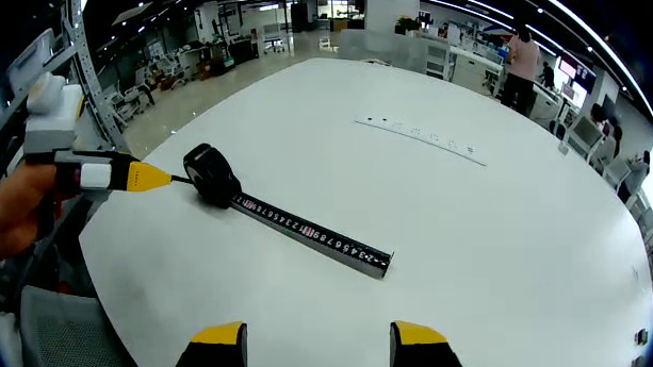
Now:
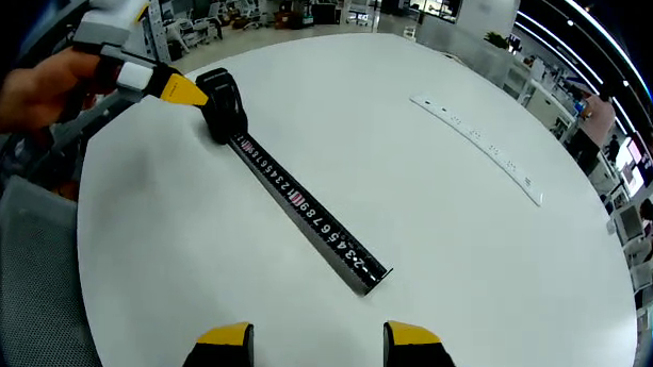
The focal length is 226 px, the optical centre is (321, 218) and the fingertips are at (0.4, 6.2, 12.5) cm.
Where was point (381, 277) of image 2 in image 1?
[389, 260]
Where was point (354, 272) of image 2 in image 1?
[370, 265]
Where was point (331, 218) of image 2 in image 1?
[339, 235]
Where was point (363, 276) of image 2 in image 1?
[377, 265]
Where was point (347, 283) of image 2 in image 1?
[367, 274]
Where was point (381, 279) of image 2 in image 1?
[389, 261]
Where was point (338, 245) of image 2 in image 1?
[351, 252]
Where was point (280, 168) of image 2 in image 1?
[285, 213]
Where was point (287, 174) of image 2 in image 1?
[292, 216]
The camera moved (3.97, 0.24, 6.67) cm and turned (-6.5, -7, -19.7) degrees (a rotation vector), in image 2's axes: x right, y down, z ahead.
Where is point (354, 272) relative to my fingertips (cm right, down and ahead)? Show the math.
Match in image 1: (370, 265)
Lens distortion: small
Corrected for the turn = (370, 265) rotated by (6.5, 7, 19.7) degrees = (383, 259)
Disparity in x = 383 - 354 = 29 px
Pixels from centre = 383 - 321 = 62 px
Depth = (focal length * move right - pixels from centre * move ahead) / disparity = (226 * 3.97 - 62 * 6.67) / 29 = (897.22 - 413.54) / 29 = 483.68 / 29 = 16.7 cm
Right of the camera = (x - centre x) * depth / focal length = (354 - 321) * 16.7 / 226 = 2.4 cm
Down from the camera = (y - centre y) * depth / focal length = (272 - 218) * 16.7 / 226 = 4.0 cm
From the fingertips = (right, down, depth) - fingertips = (2.4, 4.0, 16.7) - (0.4, 6.2, 12.5) = (2.0, -2.2, 4.2) cm
Between the fingers? no
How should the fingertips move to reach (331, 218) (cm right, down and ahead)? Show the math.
Match in image 1: (339, 235)
Lens distortion: small
Corrected for the turn = (339, 235) rotated by (6.5, 7, 19.7) degrees = (364, 220)
Disparity in x = 364 - 331 = 33 px
Pixels from centre = 364 - 321 = 43 px
Depth = (focal length * move right - pixels from centre * move ahead) / disparity = (226 * 3.97 - 43 * 6.67) / 33 = (897.22 - 286.81) / 33 = 610.41 / 33 = 18.5 cm
Right of the camera = (x - centre x) * depth / focal length = (331 - 321) * 18.5 / 226 = 0.8 cm
Down from the camera = (y - centre y) * depth / focal length = (218 - 218) * 18.5 / 226 = 0.0 cm
From the fingertips = (right, down, depth) - fingertips = (0.8, 0.0, 18.5) - (0.4, 6.2, 12.5) = (0.4, -6.2, 6.0) cm
Between the fingers? no
